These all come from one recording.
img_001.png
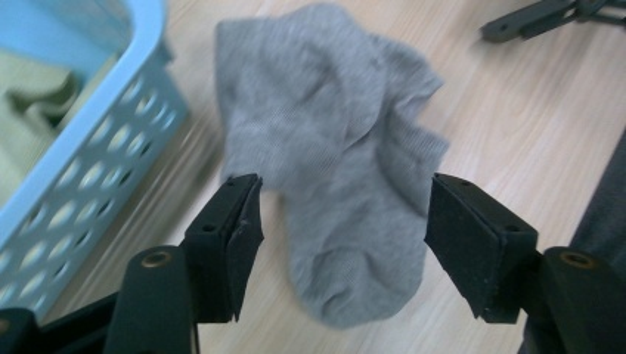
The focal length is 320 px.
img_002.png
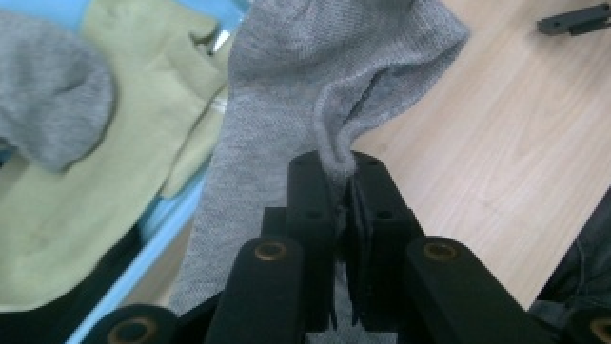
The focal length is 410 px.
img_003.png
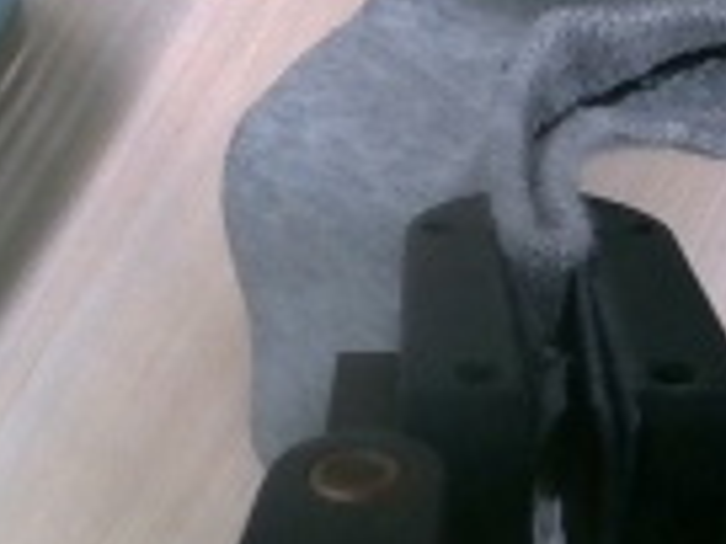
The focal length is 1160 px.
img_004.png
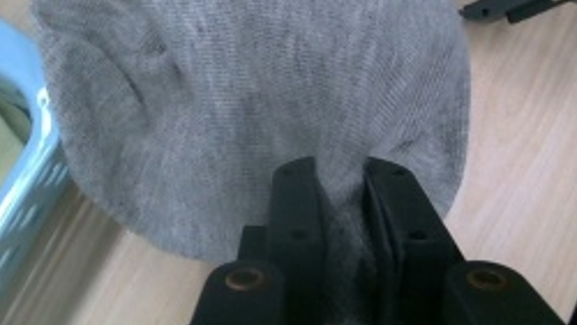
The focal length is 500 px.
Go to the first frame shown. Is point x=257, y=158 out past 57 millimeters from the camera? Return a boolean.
true

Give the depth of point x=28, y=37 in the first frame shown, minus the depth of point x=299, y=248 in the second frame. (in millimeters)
75 millimeters

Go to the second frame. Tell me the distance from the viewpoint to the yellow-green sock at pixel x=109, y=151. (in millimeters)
222 millimeters

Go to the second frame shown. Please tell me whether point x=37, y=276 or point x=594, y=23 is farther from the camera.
point x=594, y=23

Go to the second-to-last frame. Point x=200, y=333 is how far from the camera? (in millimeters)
221 millimeters

